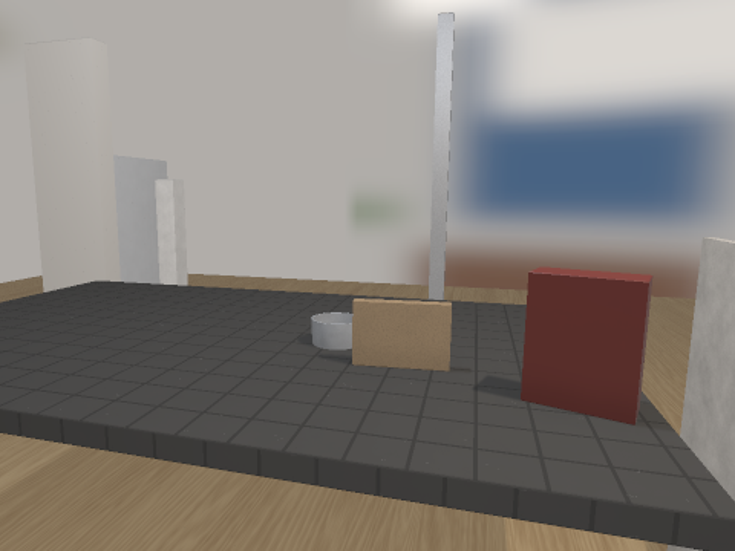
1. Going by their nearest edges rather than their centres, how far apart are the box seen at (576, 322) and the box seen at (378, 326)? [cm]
10
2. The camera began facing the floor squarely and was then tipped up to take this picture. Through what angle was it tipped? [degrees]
81
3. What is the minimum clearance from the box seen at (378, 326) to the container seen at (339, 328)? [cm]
6
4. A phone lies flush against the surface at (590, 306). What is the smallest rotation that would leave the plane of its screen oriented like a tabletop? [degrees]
90
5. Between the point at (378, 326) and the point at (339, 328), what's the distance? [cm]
9
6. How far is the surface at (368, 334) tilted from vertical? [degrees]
0
